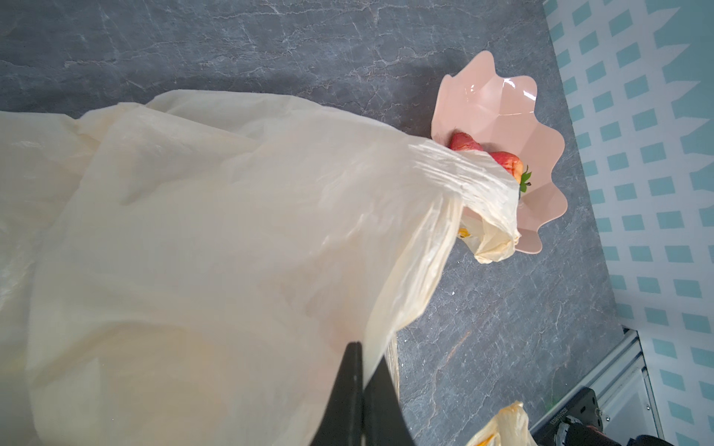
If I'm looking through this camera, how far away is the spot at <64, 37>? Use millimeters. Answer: 209 mm
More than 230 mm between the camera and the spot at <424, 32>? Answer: yes
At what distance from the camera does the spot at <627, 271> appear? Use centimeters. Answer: 53.2 cm
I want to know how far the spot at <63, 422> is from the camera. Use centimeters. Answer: 17.7 cm
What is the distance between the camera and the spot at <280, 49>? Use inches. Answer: 11.3 in
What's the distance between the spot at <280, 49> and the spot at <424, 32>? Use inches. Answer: 9.2 in
